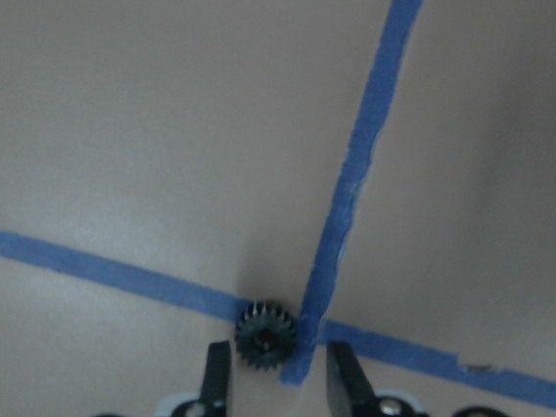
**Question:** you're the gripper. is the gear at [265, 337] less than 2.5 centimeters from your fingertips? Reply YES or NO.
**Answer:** YES

